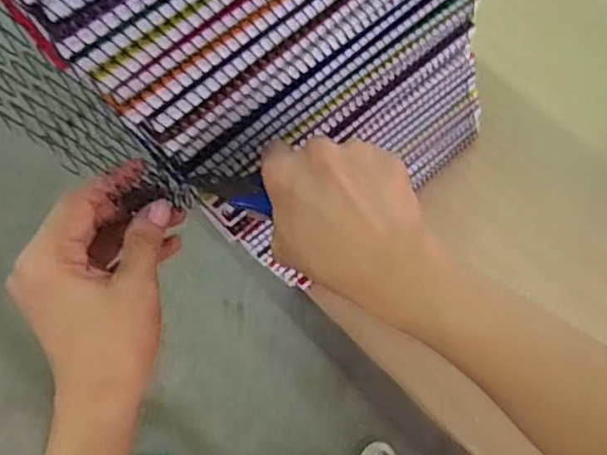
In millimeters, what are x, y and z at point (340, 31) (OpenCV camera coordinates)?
(26, -118, 377)

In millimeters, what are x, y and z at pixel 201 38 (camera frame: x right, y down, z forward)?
(-46, -94, 331)

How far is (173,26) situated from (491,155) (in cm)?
39.6

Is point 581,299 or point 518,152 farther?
point 518,152

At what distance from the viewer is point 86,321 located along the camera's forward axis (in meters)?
0.330

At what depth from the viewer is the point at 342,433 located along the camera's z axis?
4.655 ft

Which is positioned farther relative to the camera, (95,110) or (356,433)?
(356,433)

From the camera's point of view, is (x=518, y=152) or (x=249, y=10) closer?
(x=249, y=10)

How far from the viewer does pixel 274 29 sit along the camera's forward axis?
0.350 meters

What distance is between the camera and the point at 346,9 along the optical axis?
0.368m

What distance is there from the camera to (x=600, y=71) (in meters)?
0.636

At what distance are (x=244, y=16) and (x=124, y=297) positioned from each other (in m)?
0.158

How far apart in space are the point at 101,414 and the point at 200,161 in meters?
0.151

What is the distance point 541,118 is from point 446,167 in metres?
0.129

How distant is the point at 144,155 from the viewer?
1.164ft

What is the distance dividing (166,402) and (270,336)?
0.307 metres

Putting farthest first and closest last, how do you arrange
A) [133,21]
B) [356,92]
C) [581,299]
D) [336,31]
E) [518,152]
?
[518,152] → [581,299] → [356,92] → [336,31] → [133,21]

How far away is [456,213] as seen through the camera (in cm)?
59.3

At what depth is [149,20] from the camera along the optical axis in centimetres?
31.1

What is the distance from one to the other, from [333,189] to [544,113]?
423 millimetres

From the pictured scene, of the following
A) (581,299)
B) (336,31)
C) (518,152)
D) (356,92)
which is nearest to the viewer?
(336,31)

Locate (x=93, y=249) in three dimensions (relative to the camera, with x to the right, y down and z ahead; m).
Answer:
(-0.113, 0.015, 0.374)

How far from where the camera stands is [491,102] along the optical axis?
64.8 centimetres
